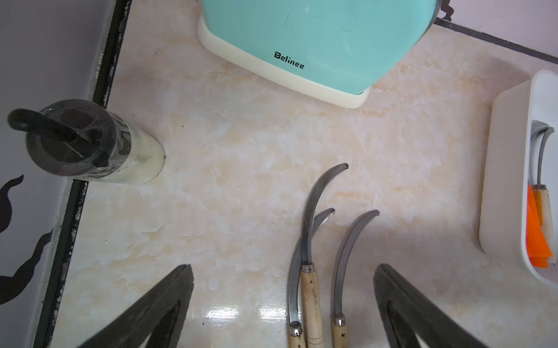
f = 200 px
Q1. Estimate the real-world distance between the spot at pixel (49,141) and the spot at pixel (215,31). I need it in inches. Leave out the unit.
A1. 8

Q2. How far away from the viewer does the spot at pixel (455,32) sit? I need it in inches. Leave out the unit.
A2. 17

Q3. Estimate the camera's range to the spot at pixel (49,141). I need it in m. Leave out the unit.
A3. 0.15

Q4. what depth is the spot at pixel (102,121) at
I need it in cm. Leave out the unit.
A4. 16

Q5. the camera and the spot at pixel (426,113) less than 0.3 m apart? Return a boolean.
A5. False

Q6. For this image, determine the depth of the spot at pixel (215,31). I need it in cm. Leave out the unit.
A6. 26

